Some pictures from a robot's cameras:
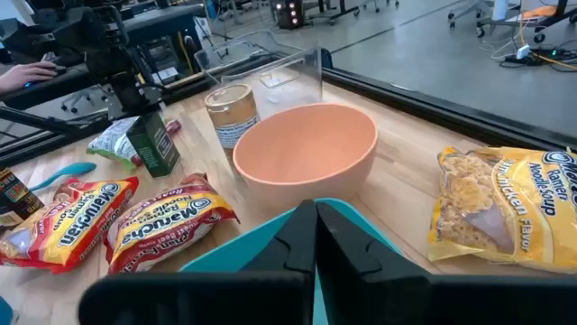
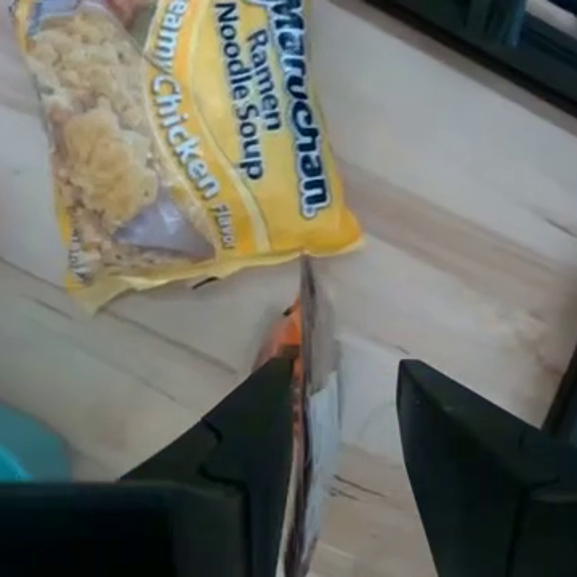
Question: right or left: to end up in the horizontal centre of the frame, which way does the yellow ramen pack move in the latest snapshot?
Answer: right

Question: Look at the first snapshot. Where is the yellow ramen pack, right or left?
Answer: right

